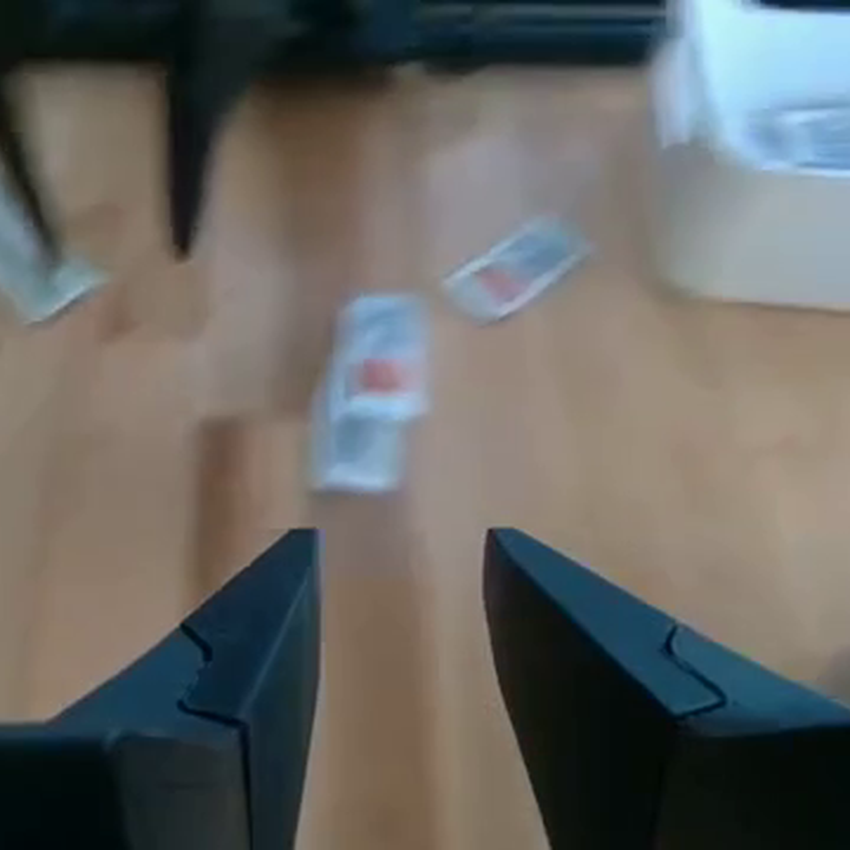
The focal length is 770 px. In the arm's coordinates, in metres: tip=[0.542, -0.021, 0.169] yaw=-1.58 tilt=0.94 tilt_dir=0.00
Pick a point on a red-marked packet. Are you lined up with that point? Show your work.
Red-marked packet: pixel (374, 388)
Going straight down, the gripper lands at: (383, 759)
Error right in the picture ≈ 0.001 m
Error up in the picture ≈ 0.140 m
Picture right, in the arm's axes = (cos(yaw), sin(yaw)) = (cos(-1.58), sin(-1.58)) = (-0.009, -1.000)
Picture up, in the arm's axes = (-sin(yaw), cos(yaw)) = (1.000, -0.009)
Move = error right × picture right + error up × picture up = 0.001 × (-0.009, -1.000) + 0.140 × (1.000, -0.009) = (0.140, -0.002) m
New position = tip + move = (0.542, -0.021) + (0.140, -0.002) = (0.682, -0.023) m
Length of the move = √(0.140² + (-0.002)²) = 0.140 m
Lined up (within 0.02 m)? 0.140 ≥ 0.02, so no
